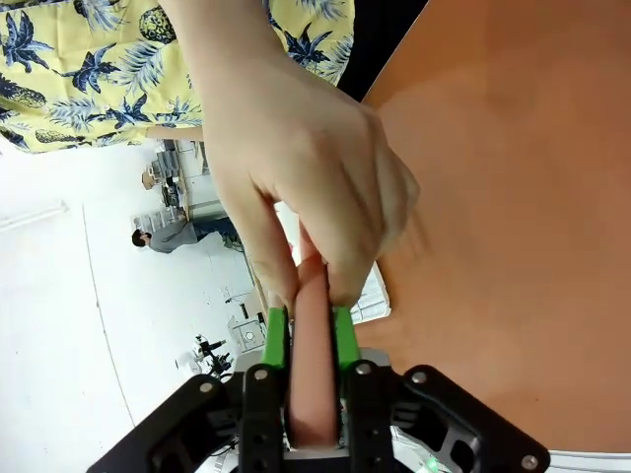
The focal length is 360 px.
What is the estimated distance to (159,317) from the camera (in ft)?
17.07

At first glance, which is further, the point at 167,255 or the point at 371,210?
the point at 167,255

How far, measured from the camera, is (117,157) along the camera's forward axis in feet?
17.30

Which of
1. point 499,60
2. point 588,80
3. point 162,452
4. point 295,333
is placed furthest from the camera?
point 499,60

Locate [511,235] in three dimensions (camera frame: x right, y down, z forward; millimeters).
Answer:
(222, -9, 365)

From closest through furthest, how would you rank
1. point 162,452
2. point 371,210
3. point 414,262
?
point 162,452 → point 371,210 → point 414,262

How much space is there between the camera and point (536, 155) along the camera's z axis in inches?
12.19

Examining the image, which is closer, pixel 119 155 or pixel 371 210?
pixel 371 210

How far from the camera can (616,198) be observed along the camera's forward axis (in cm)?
23.7

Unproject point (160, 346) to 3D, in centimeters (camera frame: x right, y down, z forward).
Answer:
(-245.2, 162.4, 509.1)

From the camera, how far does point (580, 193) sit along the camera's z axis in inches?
10.77

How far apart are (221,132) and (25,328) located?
6450mm

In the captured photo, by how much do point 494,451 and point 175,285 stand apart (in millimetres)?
5862

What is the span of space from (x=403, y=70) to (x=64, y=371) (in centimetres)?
618.2

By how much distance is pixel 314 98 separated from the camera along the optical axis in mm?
167

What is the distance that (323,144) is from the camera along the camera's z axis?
160 millimetres

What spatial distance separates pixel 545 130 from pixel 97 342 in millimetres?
6036

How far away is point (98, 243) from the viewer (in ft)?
16.83

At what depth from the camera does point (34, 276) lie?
15.064 ft

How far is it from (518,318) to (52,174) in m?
6.41

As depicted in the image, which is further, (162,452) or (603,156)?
(603,156)

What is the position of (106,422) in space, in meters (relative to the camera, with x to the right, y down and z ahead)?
(-3.299, 2.826, 4.439)

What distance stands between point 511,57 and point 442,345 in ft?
1.38
